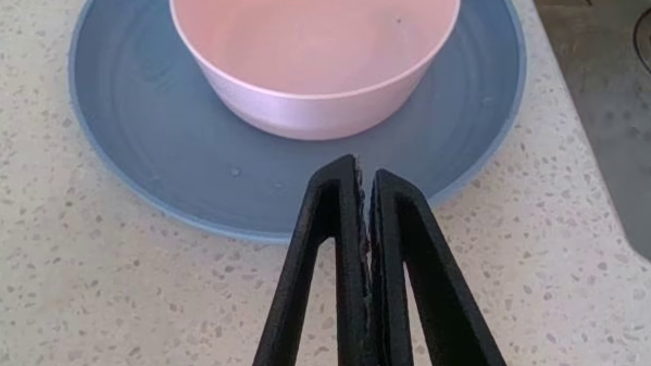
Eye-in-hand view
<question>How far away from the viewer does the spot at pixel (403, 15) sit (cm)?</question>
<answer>Roughly 31.8 centimeters.</answer>
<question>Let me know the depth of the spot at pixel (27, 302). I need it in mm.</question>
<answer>Roughly 271 millimeters.</answer>
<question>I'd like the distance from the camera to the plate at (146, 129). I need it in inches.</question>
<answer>Roughly 11.6 inches.</answer>
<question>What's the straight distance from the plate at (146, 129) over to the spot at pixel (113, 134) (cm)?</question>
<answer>Roughly 1.5 centimeters.</answer>
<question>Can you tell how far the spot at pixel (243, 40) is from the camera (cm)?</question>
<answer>Roughly 32.1 centimeters.</answer>
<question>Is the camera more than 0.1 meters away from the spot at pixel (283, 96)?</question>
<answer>Yes.</answer>
